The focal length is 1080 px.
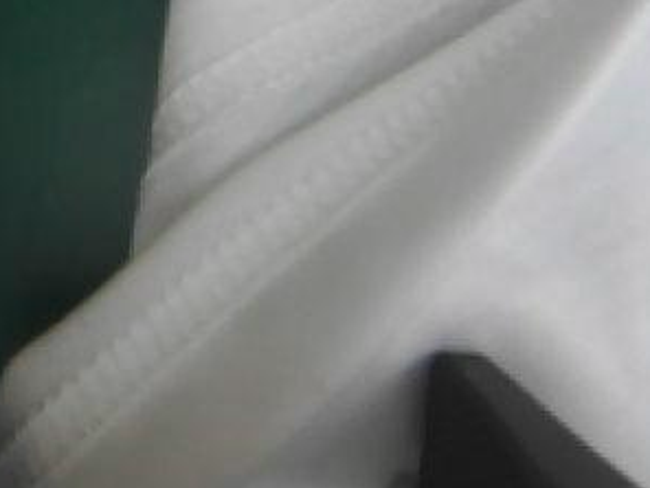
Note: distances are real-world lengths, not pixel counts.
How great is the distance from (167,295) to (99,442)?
0.059ft

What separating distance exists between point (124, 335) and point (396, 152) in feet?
0.12

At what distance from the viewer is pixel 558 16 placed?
119mm

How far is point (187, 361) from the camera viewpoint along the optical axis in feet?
0.39

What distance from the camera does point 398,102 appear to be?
119 mm

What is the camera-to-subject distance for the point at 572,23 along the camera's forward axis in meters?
0.12

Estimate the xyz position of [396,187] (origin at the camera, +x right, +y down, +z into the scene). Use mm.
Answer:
(8, -6, 118)

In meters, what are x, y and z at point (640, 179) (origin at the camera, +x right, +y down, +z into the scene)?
(0.033, -0.007, 0.122)

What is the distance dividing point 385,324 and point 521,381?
1.7cm

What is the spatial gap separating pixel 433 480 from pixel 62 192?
0.176 feet

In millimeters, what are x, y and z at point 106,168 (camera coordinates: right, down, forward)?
(-26, -9, 129)

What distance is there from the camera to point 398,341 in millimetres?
118

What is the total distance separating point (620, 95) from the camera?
11.9 cm

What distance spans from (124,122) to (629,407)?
0.212 feet

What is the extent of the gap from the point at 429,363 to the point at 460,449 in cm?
1.2

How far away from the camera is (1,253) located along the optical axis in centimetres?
13.1

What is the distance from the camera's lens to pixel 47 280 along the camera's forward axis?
131 mm

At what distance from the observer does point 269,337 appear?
118 millimetres
